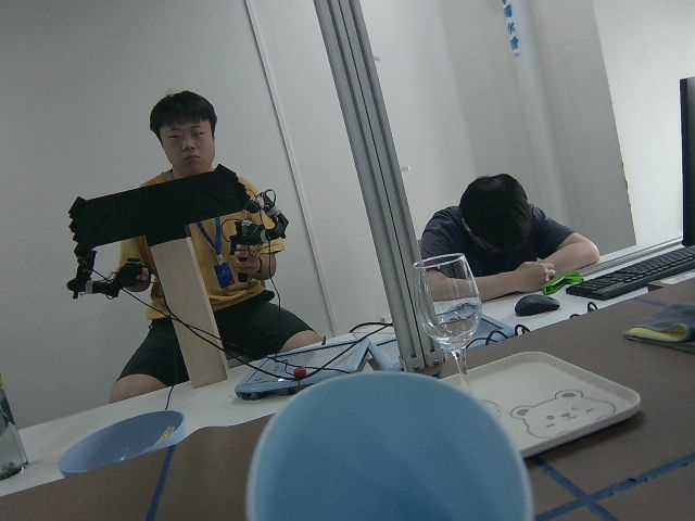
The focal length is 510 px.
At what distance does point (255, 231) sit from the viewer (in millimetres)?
1463

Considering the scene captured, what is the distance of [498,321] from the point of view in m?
1.268

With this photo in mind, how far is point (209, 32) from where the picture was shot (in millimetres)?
2489

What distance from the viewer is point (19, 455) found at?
1.048 metres

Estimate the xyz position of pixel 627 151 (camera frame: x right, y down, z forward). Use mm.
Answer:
(1278, -513, 2309)

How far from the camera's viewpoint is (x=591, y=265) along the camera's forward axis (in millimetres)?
1537

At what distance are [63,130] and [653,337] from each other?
8.286ft

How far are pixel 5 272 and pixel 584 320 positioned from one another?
249.0cm

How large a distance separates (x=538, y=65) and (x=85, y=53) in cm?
219.1

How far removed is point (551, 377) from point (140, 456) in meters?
0.588

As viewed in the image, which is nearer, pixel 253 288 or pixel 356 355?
pixel 356 355

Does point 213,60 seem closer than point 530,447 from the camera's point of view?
No

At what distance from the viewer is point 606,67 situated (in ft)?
7.403

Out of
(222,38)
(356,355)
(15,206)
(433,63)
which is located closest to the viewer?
(356,355)

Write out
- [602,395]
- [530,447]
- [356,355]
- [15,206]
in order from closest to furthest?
[530,447] < [602,395] < [356,355] < [15,206]

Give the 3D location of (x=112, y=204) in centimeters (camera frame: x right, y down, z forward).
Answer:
(-58.4, -14.6, 125.2)

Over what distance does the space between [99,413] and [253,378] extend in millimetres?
449

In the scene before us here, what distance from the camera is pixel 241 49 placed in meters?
2.531

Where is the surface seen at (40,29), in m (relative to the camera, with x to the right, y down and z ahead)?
(-1.418, -1.079, 2.315)

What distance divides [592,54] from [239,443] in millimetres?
2345

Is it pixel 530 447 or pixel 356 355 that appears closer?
pixel 530 447

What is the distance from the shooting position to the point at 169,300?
130.8 cm

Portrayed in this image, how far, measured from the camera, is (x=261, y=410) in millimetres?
1064
